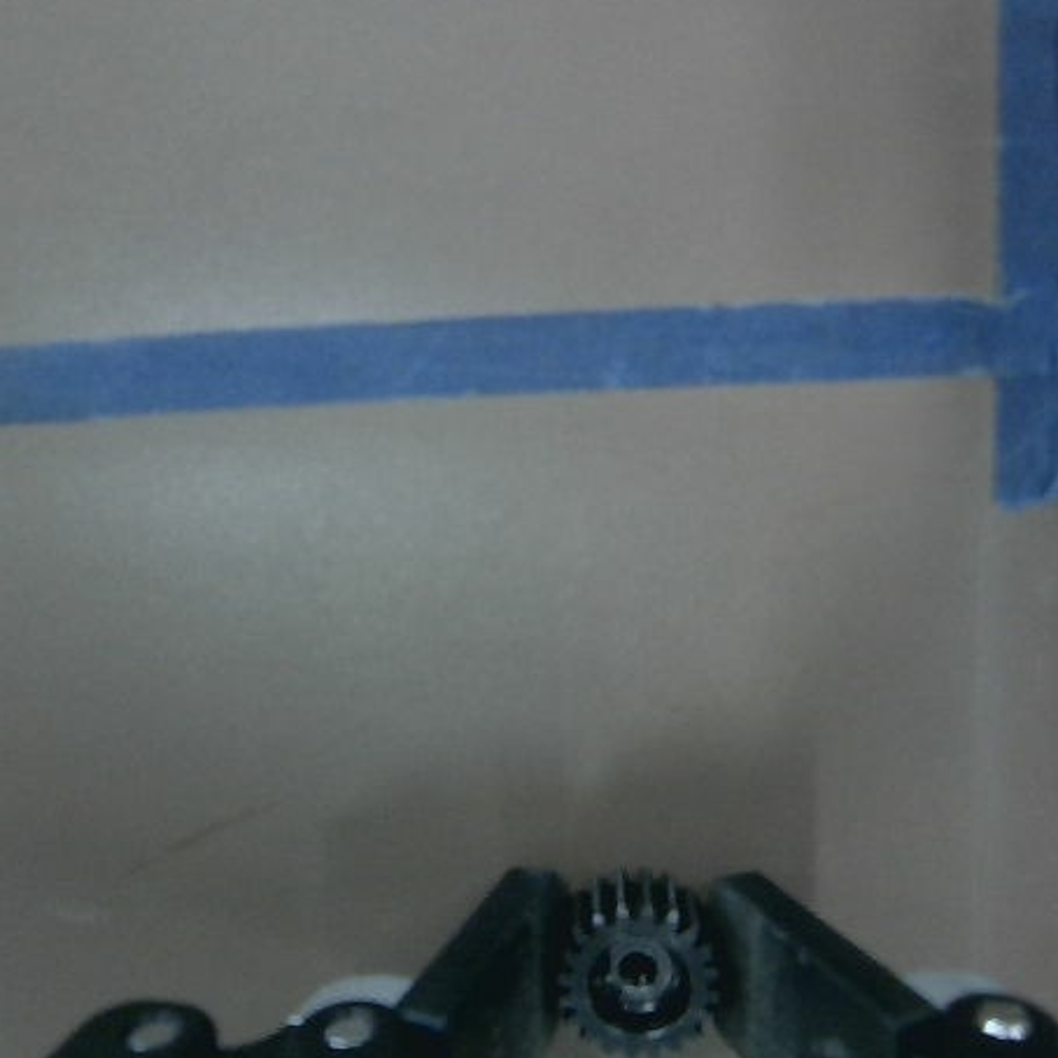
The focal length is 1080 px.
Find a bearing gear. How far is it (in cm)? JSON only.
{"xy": [642, 968], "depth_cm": 14.2}
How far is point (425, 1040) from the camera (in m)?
0.108
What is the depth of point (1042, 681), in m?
0.141
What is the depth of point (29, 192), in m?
0.136
